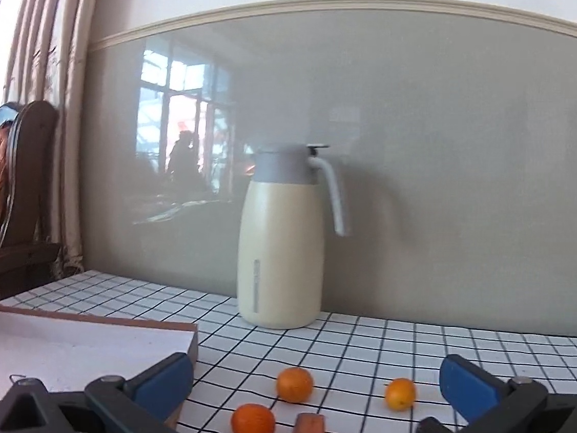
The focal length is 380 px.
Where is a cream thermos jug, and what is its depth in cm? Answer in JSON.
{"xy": [282, 220], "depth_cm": 53.9}
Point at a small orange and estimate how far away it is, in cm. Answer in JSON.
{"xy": [399, 396], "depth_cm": 37.0}
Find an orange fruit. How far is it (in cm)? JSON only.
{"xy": [251, 421], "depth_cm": 30.6}
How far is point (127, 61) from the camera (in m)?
0.70
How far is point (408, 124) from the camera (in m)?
0.60
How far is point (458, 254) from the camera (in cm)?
62.1
